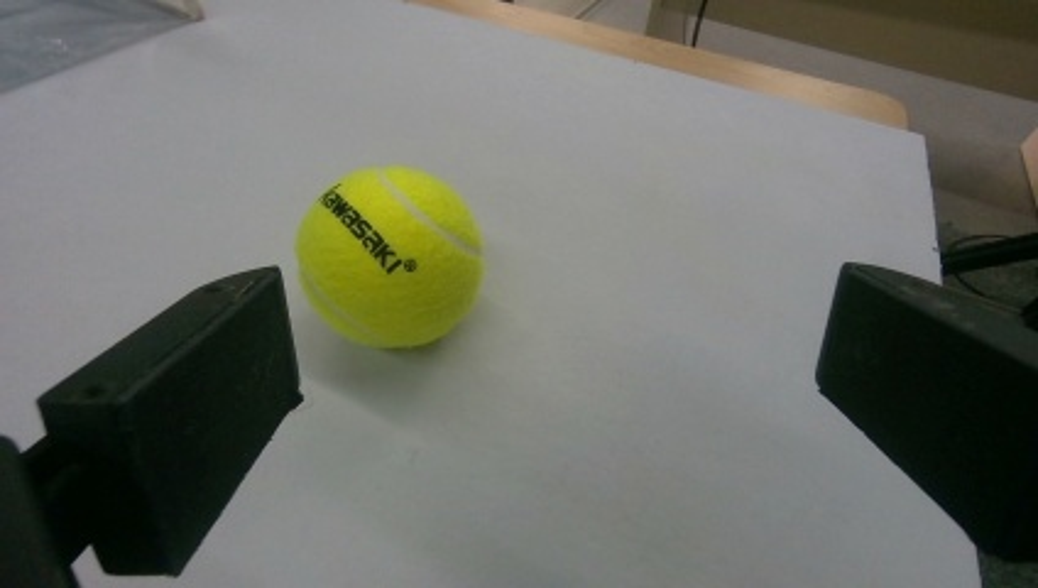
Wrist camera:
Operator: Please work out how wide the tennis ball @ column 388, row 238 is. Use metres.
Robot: 0.061 m
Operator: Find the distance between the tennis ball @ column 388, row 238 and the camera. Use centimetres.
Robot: 16.7 cm
